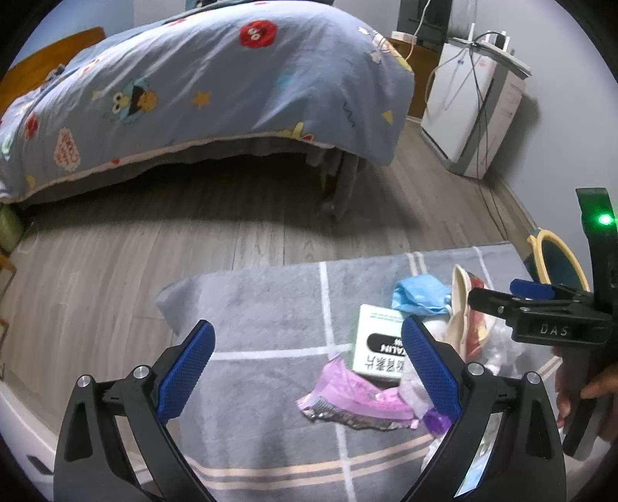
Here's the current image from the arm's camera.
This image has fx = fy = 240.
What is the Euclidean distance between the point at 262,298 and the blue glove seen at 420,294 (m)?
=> 0.162
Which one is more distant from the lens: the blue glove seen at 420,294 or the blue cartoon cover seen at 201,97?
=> blue cartoon cover
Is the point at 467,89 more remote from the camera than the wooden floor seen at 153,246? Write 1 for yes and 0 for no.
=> 1
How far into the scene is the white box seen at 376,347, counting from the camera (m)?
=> 0.204
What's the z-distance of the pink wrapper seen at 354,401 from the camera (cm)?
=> 16.3
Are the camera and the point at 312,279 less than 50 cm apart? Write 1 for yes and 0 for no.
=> 1
